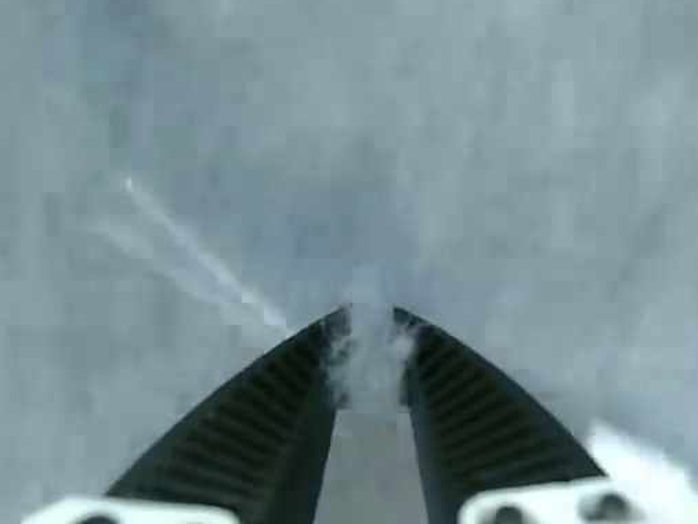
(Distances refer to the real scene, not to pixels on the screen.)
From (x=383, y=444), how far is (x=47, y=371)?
82 mm

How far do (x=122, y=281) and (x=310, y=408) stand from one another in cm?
5.7

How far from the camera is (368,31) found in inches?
4.15

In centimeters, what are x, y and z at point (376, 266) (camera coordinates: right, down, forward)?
(0.5, 0.1, 11.8)

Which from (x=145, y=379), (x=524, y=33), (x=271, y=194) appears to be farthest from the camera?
(x=145, y=379)

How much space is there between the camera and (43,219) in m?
0.139

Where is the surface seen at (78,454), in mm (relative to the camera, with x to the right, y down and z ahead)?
(-66, 47, 158)

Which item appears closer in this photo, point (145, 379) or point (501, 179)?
point (501, 179)

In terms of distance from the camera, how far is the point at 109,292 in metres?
0.140

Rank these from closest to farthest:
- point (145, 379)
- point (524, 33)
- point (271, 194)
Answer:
point (524, 33) < point (271, 194) < point (145, 379)

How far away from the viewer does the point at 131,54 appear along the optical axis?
120mm

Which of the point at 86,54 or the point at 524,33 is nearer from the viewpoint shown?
the point at 524,33

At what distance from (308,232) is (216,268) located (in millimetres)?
23

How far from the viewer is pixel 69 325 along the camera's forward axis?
0.480 ft

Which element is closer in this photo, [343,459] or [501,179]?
[501,179]

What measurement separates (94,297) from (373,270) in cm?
6.5

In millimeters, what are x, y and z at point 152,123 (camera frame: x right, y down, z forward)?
(-39, -27, 124)

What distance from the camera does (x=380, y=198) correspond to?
114mm

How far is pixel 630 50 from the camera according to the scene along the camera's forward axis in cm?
9.4

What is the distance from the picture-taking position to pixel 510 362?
11.6 cm

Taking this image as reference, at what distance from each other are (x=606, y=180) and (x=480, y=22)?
0.033 metres

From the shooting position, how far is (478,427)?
0.096 m
